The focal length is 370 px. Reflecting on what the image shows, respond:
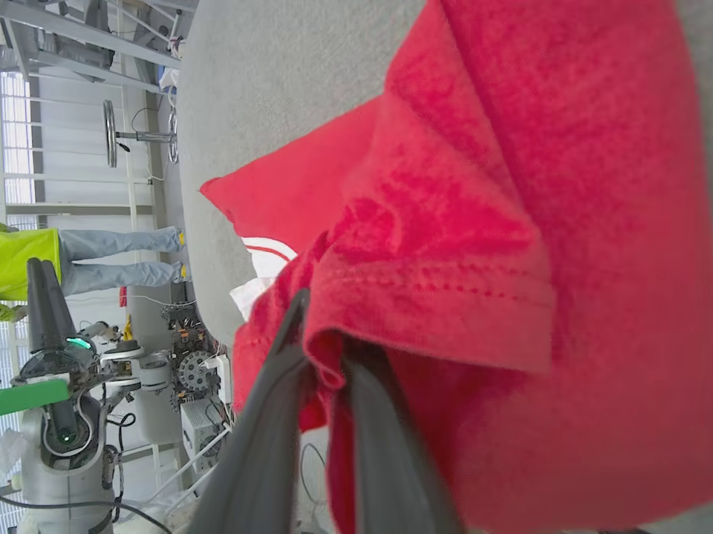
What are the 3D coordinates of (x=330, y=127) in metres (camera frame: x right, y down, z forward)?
(-0.015, -0.080, 0.208)

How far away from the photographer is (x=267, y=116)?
0.27m

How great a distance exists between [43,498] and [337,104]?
0.45 meters

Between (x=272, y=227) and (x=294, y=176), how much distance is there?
0.156ft

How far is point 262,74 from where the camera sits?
272mm

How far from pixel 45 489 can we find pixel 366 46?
1.544ft

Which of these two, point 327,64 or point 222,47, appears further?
point 222,47

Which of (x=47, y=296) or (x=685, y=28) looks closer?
(x=685, y=28)

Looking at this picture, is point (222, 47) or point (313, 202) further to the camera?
point (222, 47)

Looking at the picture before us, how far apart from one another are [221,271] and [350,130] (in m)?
0.26

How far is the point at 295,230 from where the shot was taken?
246 mm

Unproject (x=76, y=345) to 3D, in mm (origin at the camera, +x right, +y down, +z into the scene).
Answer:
(-263, 75, 314)

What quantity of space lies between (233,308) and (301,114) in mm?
222

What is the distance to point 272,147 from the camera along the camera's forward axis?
0.27m

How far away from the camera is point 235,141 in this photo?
32.3 centimetres

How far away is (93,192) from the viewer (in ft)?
9.44

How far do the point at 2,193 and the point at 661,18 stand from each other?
3.68 meters

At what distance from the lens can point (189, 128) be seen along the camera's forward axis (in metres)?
0.44

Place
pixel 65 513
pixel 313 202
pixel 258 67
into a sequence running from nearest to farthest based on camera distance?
1. pixel 313 202
2. pixel 258 67
3. pixel 65 513

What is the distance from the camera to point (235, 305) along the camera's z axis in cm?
36.8

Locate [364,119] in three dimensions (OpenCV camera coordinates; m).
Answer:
(0.004, -0.076, 0.188)

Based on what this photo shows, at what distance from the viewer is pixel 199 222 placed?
17.39 inches

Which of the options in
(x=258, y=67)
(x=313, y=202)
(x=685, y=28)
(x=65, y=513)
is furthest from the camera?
(x=65, y=513)
